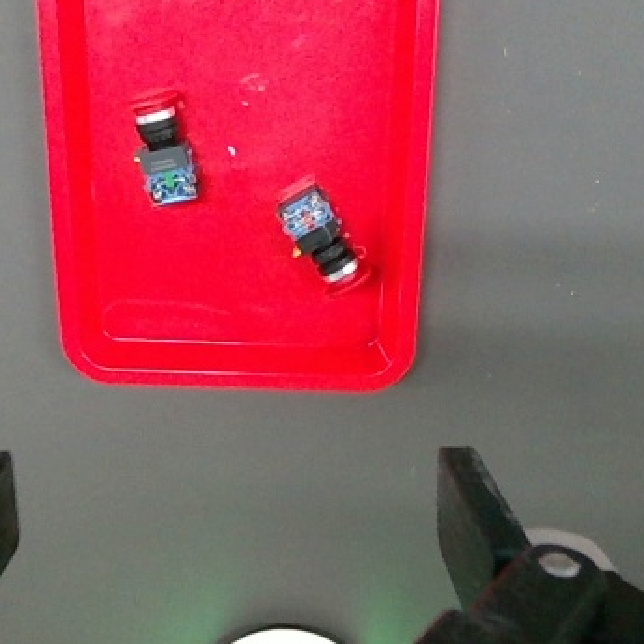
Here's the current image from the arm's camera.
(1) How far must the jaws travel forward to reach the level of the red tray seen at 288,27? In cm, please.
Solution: approximately 35.1 cm
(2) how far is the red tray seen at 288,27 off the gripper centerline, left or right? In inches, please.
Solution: right: 0.8 in
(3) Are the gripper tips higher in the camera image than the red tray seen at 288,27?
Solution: no
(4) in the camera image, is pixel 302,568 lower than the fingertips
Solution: yes
